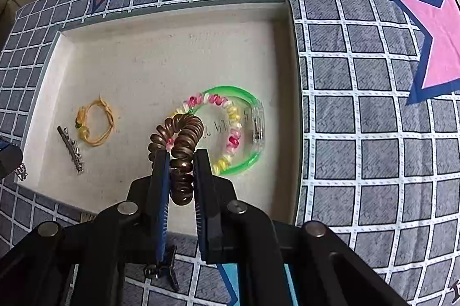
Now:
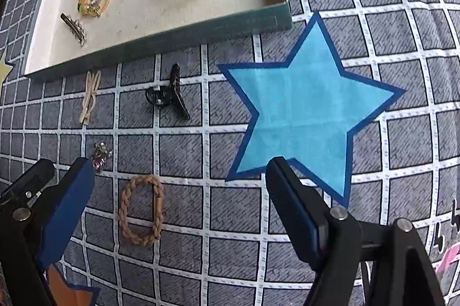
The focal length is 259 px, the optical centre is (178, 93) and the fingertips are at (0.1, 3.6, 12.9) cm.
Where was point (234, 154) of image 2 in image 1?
out of view
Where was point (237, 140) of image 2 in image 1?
out of view
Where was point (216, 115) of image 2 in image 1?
[202, 291]
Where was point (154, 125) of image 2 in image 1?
[146, 282]
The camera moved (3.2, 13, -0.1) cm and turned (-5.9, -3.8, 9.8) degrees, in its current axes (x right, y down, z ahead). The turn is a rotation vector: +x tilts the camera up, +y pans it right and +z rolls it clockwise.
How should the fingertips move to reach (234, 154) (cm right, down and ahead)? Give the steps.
Match in image 1: out of view, so can't triangulate
Depth by eye ≈ 17.7 cm
Right of the camera ≈ 3.9 cm
Down from the camera ≈ 4.4 cm
From the fingertips = (right, down, depth) − fingertips = (3.9, 4.4, 17.7) − (0.1, 3.6, 12.9) = (3.8, 0.8, 4.8) cm
Would closing now pinch that exact spot? no
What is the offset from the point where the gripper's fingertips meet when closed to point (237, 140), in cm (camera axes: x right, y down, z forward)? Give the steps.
Match in image 1: out of view, so can't triangulate
Depth by eye ≈ 17.8 cm
Right of the camera ≈ 4.2 cm
Down from the camera ≈ 3.3 cm
From the fingertips = (right, down, depth) − fingertips = (4.2, 3.3, 17.8) − (0.1, 3.6, 12.9) = (4.1, -0.3, 4.9) cm
Would closing now pinch that exact spot? no
